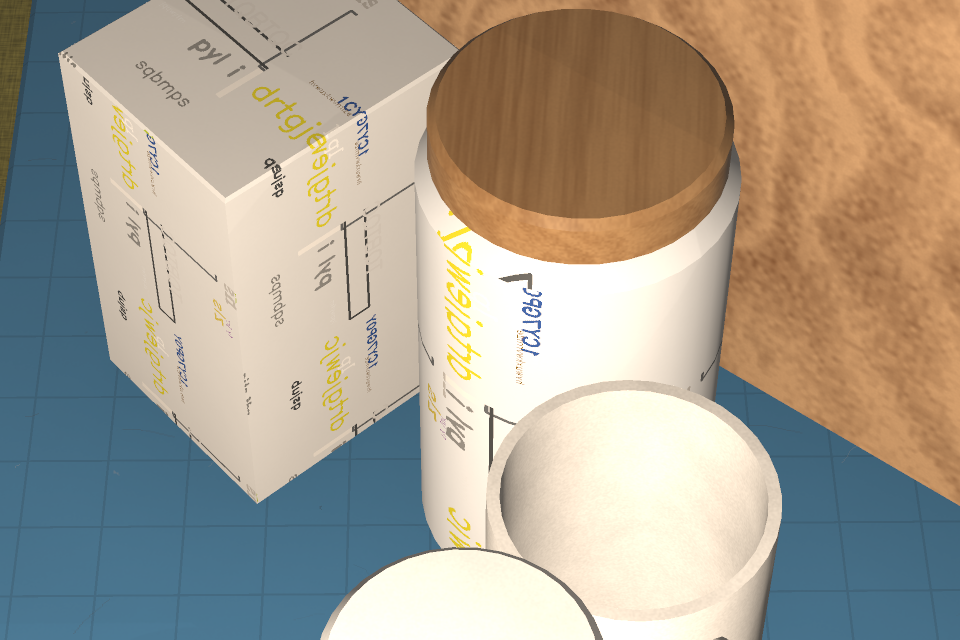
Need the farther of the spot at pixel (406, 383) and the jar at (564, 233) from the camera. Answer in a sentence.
Of the spot at pixel (406, 383) and the jar at (564, 233), the one farther from the camera is the spot at pixel (406, 383).

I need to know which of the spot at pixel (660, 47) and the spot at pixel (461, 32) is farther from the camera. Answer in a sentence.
From the camera's viewpoint, the farther of the spot at pixel (660, 47) and the spot at pixel (461, 32) is the spot at pixel (461, 32).

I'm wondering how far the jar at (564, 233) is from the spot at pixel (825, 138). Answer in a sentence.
From the spot at pixel (825, 138) to the jar at (564, 233) it is 0.104 metres.

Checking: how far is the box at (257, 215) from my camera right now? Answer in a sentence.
Judging by eye, the box at (257, 215) is 0.618 metres from the camera.

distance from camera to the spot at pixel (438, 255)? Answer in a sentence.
The depth at the spot at pixel (438, 255) is 0.592 metres.

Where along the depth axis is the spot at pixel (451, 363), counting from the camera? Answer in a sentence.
Looking through the camera, the spot at pixel (451, 363) is about 0.617 metres away.

